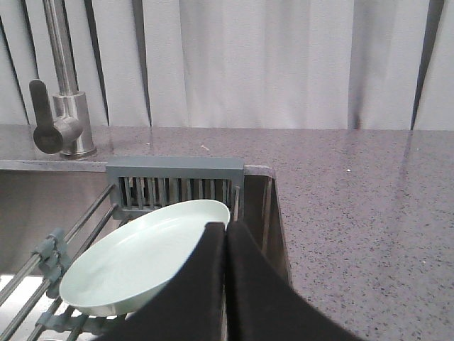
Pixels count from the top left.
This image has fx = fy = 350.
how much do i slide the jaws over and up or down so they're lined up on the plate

10.8 cm left / 17.4 cm down

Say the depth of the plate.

about 37.9 cm

